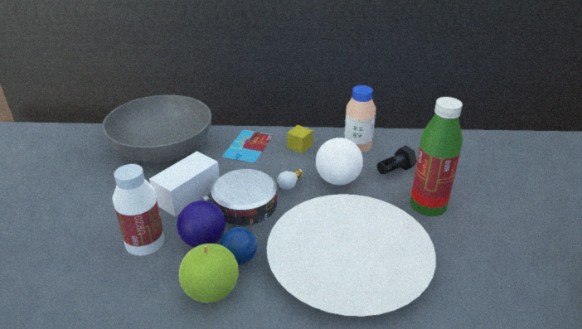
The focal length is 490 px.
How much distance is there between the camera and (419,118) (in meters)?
1.200

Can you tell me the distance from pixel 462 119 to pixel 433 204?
64.0 cm

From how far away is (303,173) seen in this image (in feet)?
2.362

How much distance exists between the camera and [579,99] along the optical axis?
3.787ft

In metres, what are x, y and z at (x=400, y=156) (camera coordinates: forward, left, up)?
(0.712, -0.162, 0.012)

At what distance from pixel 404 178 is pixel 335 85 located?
1.630 ft

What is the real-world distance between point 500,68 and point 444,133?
2.132 feet

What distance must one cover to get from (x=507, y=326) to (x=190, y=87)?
0.890 meters

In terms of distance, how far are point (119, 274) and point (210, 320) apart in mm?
127

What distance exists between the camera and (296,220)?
2.019 ft

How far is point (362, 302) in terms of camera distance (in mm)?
511

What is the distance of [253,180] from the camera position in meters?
0.649

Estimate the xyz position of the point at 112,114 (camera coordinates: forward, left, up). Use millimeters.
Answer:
(761, 274, 76)

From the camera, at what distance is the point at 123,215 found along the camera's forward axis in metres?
0.553

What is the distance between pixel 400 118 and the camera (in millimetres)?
1201

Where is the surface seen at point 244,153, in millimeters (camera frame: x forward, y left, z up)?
(762, 72, 17)

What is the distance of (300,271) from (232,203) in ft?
0.409

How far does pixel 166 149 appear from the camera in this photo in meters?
0.689
